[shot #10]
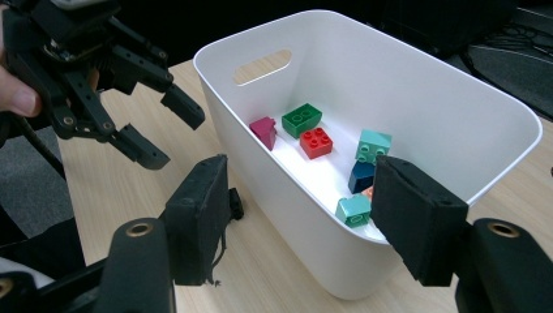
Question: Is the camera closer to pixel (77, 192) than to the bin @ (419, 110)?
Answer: No.

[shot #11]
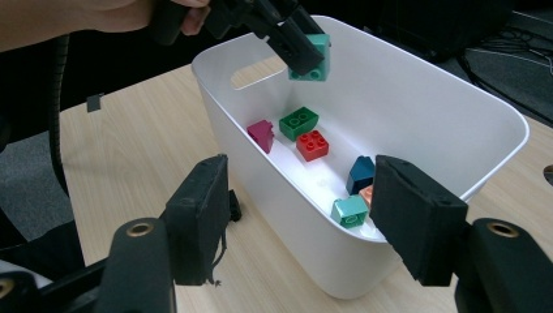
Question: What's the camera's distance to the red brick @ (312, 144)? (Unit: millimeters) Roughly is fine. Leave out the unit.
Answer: 364

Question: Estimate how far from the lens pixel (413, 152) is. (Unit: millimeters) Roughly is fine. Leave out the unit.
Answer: 315

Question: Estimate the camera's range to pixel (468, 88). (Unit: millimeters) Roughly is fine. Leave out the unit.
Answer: 236

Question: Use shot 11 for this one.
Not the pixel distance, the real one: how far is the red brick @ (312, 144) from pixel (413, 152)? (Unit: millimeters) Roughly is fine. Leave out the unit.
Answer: 117

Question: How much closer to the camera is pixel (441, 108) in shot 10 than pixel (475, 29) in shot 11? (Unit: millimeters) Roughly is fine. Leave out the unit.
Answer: 1314

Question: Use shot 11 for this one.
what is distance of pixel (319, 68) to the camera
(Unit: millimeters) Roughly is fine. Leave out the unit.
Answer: 220

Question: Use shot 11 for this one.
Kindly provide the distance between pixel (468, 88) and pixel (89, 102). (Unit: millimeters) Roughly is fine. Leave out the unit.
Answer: 547

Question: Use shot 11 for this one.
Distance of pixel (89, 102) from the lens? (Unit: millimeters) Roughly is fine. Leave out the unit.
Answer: 487

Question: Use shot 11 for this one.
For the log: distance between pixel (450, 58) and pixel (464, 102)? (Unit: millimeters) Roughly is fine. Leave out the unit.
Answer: 1746

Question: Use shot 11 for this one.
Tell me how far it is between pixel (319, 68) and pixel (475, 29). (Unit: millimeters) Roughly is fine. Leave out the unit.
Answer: 1859

